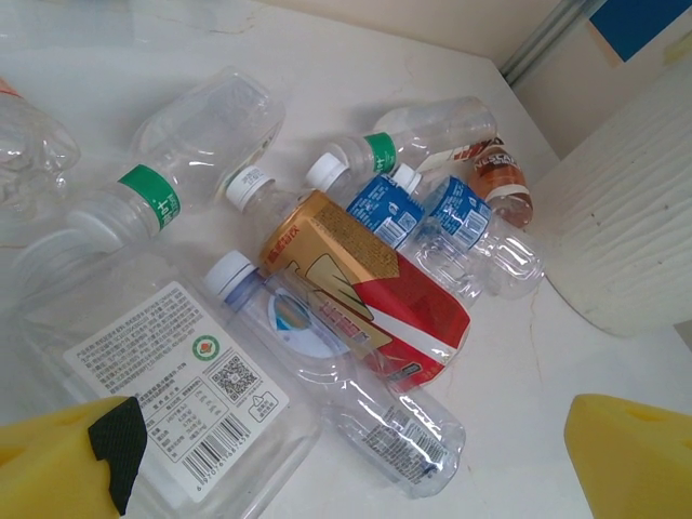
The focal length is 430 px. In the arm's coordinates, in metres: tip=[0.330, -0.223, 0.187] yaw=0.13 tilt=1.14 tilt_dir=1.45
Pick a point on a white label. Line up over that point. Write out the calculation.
White label: at (208, 400)
Spot straight below the gripper: (217, 488)
Offset right in the picture: about -0.011 m
Offset up in the picture: about 0.036 m
Picture right, in the arm's axes = (cos(yaw), sin(yaw)) = (cos(0.13), sin(0.13)) = (0.992, 0.130)
Picture up, in the arm's axes = (-sin(yaw), cos(yaw)) = (-0.130, 0.992)
Move = offset right * picture right + offset up * picture up = -0.011 * (0.992, 0.130) + 0.036 * (-0.130, 0.992) = (-0.016, 0.034) m
Target = tip + move = (0.330, -0.223) + (-0.016, 0.034) = (0.314, -0.189) m
Length of the move = sqrt((-0.016)^2 + 0.034^2) = 0.038 m
Already lined up (within 0.02 m)? 0.038 >= 0.02, so no
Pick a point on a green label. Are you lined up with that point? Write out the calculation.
Green label: at (143, 178)
Spot straight below the gripper: (217, 488)
Offset right in the picture: about -0.070 m
Offset up in the picture: about 0.150 m
Picture right, in the arm's axes = (cos(yaw), sin(yaw)) = (cos(0.13), sin(0.13)) = (0.992, 0.130)
Picture up, in the arm's axes = (-sin(yaw), cos(yaw)) = (-0.130, 0.992)
Move = offset right * picture right + offset up * picture up = -0.070 * (0.992, 0.130) + 0.150 * (-0.130, 0.992) = (-0.089, 0.140) m
Target = tip + move = (0.330, -0.223) + (-0.089, 0.140) = (0.241, -0.083) m
Length of the move = sqrt((-0.089)^2 + 0.140^2) = 0.166 m
Lined up (within 0.02 m)? 0.166 >= 0.02, so no
